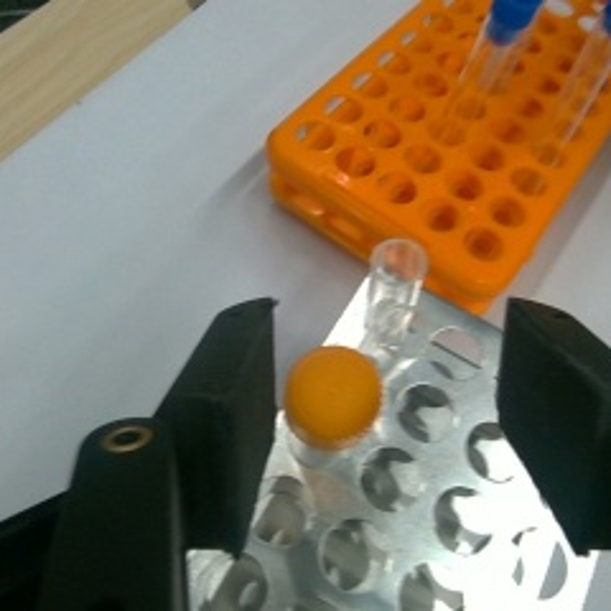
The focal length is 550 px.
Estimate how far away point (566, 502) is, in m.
0.08
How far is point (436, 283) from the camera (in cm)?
23.9
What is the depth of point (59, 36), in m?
0.36
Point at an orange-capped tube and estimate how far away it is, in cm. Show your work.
Location: (334, 395)
Edge pixels: (332, 347), (332, 449)
Span in pixels = 449 - 347 = 102 px
Real span ~ 2.1 cm
Depth = focal length * real span / span in pixels = 550 * 2.1 / 102 = 11.3 cm
